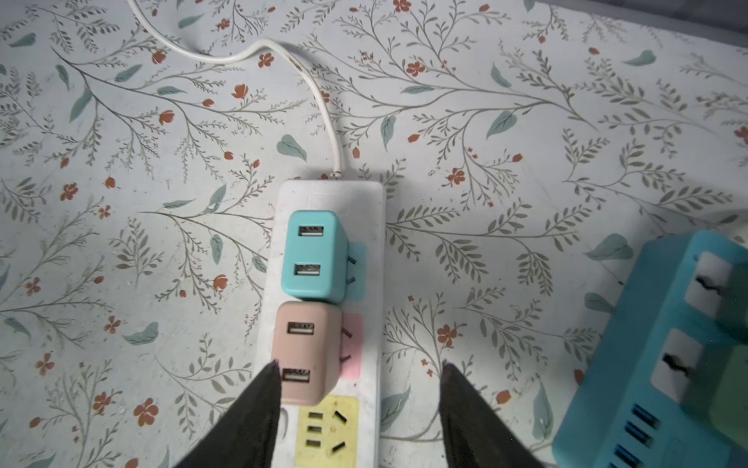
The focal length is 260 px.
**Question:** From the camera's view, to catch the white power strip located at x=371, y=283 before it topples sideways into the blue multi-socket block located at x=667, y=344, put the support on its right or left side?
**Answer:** right

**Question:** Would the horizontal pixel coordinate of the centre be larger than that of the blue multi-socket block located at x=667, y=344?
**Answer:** no

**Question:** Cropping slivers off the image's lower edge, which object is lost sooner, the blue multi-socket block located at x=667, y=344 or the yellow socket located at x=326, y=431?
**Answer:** the yellow socket

